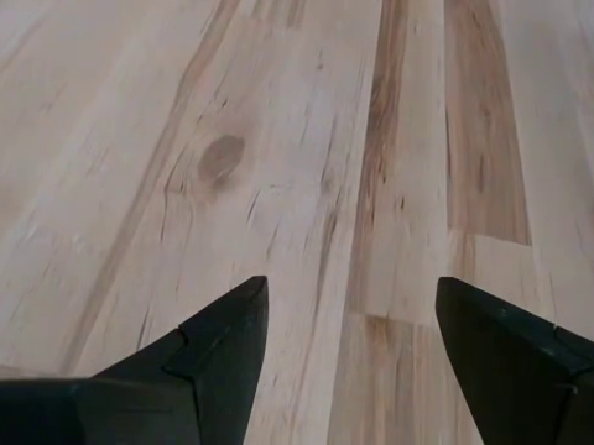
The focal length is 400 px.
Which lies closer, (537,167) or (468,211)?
(468,211)

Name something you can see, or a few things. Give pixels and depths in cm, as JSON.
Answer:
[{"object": "table", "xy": [352, 291], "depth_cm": 16.5}]

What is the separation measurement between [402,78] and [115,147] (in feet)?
0.536

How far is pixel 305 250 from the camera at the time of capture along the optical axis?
172 millimetres

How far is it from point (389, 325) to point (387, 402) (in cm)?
2.9

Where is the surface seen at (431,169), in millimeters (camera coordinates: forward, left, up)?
(203, -70, 27)

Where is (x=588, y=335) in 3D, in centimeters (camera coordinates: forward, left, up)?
(16.8, -12.9, -5.0)

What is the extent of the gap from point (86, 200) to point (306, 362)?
0.368 ft

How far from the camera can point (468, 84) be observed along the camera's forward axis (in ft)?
0.793

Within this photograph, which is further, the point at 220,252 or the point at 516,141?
the point at 516,141

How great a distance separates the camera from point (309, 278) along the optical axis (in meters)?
0.166

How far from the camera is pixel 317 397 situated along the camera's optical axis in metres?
0.143

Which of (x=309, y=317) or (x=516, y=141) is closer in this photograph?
(x=309, y=317)

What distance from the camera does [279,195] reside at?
0.602 feet

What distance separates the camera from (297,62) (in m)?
0.230

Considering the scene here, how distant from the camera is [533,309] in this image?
0.171 m

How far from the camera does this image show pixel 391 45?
0.251 m

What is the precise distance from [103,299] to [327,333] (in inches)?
3.36
